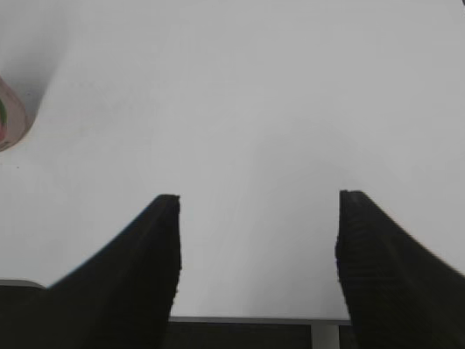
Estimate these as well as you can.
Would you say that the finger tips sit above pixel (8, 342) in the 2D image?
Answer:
Yes.
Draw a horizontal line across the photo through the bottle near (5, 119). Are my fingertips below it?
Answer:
Yes.
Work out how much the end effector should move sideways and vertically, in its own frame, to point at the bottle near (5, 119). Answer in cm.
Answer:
22.6 cm to the left; 7.7 cm down.
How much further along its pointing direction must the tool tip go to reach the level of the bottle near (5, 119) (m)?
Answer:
0.268 m.
